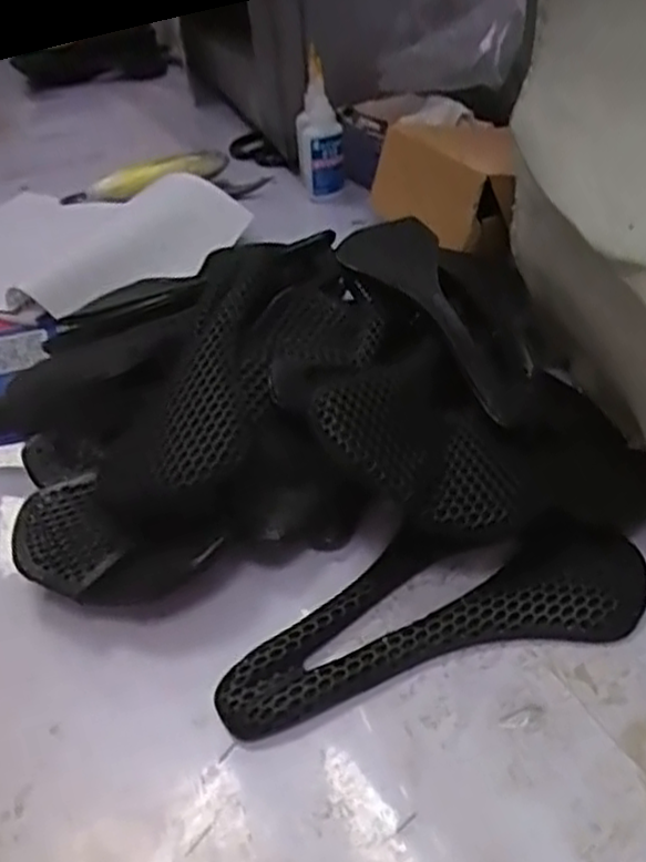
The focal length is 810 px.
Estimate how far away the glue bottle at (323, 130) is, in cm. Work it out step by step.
Opposite edges: (312, 43), (323, 198)
Real size ≈ 15.9 cm
Apparent size = √((323 − 312)² + (198 − 43)²) = 155 px
Distance = focal length × real size / apparent size = 810 × 15.9 / 155 = 83.1 cm
